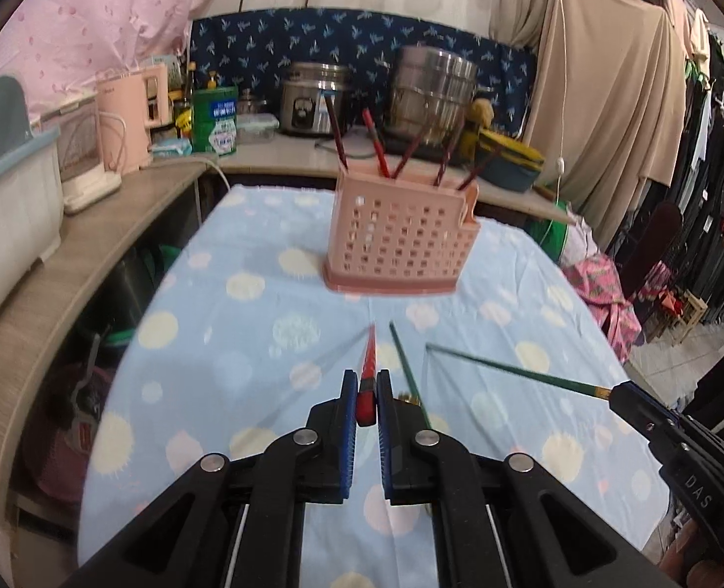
Which one is more distant from the lens: pixel column 281, row 405 or pixel column 574, row 202? Tell me briefly. Pixel column 574, row 202 is the more distant one.
How far is pixel column 281, row 405 away from pixel column 574, row 202? Tell me briefly. About 61 in.
Depth check: is pixel column 325, row 315 in front of pixel column 510, row 90 from the camera's point of view? True or false? true
What's farther from the viewpoint: pixel column 132, row 184 or pixel column 428, row 412? Tell me briefly. Pixel column 132, row 184 is deeper.
quick q: pixel column 283, row 359 under 30 in from the cam? True or false? true
What's the 3D distance pixel column 510, row 90 to pixel column 325, row 315? Tell me briefly. ~48 in
